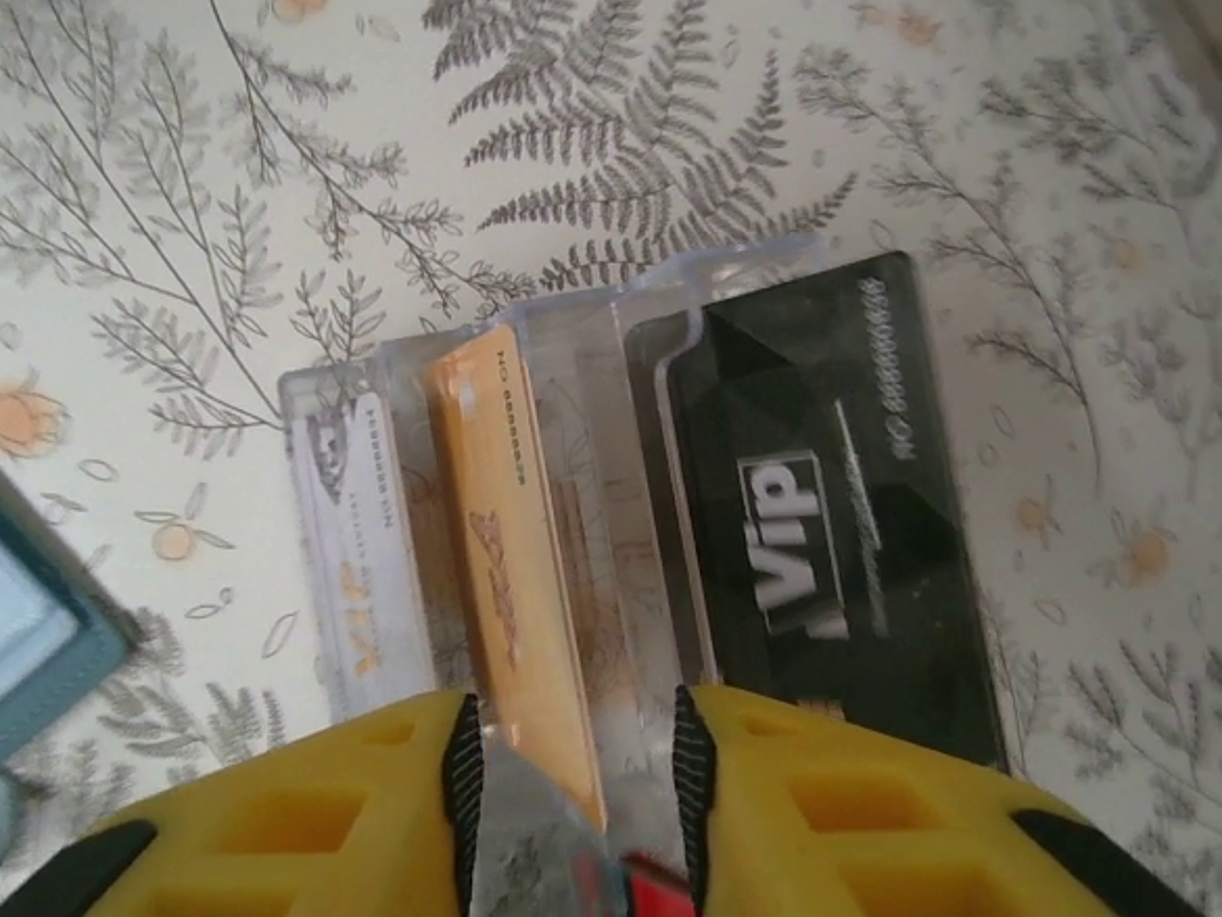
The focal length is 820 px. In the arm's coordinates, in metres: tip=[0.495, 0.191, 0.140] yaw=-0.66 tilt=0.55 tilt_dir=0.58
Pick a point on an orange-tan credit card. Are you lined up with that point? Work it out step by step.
Orange-tan credit card: at (510, 565)
Going straight down, the gripper lands at: (509, 628)
Gap right in the picture: about 0.001 m
Gap up in the picture: about 0.012 m
Picture right, in the arm's axes = (cos(yaw), sin(yaw)) = (cos(-0.66), sin(-0.66)) = (0.790, -0.613)
Picture up, in the arm's axes = (-sin(yaw), cos(yaw)) = (0.613, 0.790)
Move = gap right * picture right + gap up * picture up = 0.001 * (0.790, -0.613) + 0.012 * (0.613, 0.790) = (0.008, 0.009) m
Target = tip + move = (0.495, 0.191) + (0.008, 0.009) = (0.503, 0.200) m
Length of the move = sqrt(0.008^2 + 0.009^2) = 0.012 m
Lined up (within 0.02 m)? 0.012 < 0.02, so yes
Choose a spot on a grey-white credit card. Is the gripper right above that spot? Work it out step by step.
Grey-white credit card: at (364, 544)
Going straight down, the gripper lands at: (509, 628)
Gap right in the picture: about -0.028 m
Gap up in the picture: about 0.015 m
Picture right, in the arm's axes = (cos(yaw), sin(yaw)) = (cos(-0.66), sin(-0.66)) = (0.790, -0.613)
Picture up, in the arm's axes = (-sin(yaw), cos(yaw)) = (0.613, 0.790)
Move = gap right * picture right + gap up * picture up = -0.028 * (0.790, -0.613) + 0.015 * (0.613, 0.790) = (-0.013, 0.029) m
Target = tip + move = (0.495, 0.191) + (-0.013, 0.029) = (0.482, 0.220) m
Length of the move = sqrt((-0.013)^2 + 0.029^2) = 0.032 m
Lined up (within 0.02 m)? 0.032 >= 0.02, so no
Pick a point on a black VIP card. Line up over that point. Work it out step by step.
Black VIP card: at (834, 502)
Going straight down, the gripper lands at: (509, 628)
Gap right in the picture: about 0.047 m
Gap up in the picture: about 0.024 m
Picture right, in the arm's axes = (cos(yaw), sin(yaw)) = (cos(-0.66), sin(-0.66)) = (0.790, -0.613)
Picture up, in the arm's axes = (-sin(yaw), cos(yaw)) = (0.613, 0.790)
Move = gap right * picture right + gap up * picture up = 0.047 * (0.790, -0.613) + 0.024 * (0.613, 0.790) = (0.052, -0.010) m
Target = tip + move = (0.495, 0.191) + (0.052, -0.010) = (0.547, 0.181) m
Length of the move = sqrt(0.052^2 + (-0.010)^2) = 0.053 m
Lined up before the move (within 0.02 m)? 0.053 >= 0.02, so no
